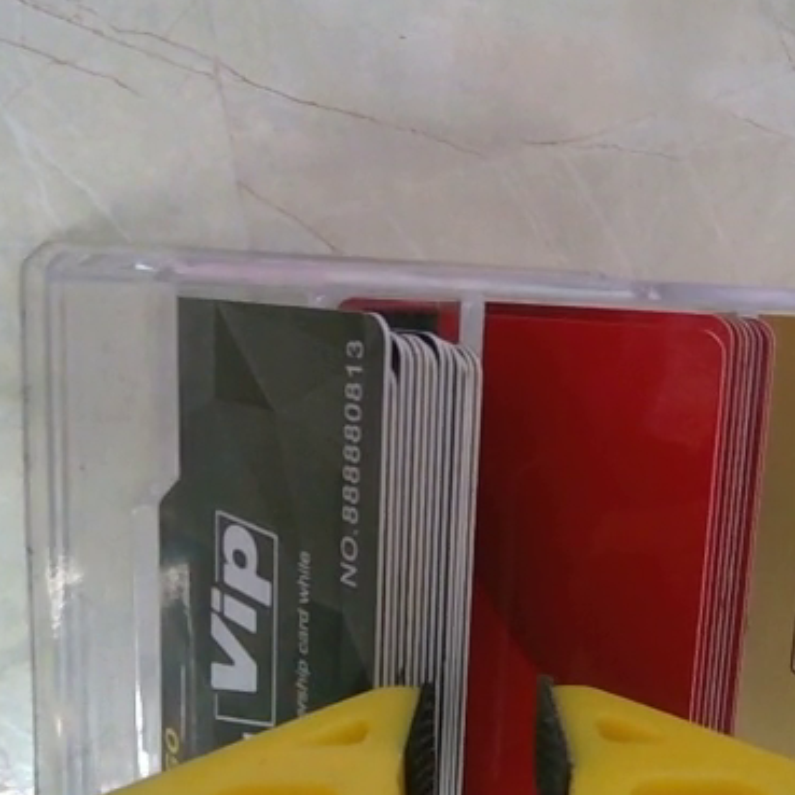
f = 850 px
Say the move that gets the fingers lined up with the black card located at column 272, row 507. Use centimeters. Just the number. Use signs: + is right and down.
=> [-2.3, -2.3]
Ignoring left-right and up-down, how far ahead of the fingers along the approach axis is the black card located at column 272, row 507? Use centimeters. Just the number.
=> 0.9
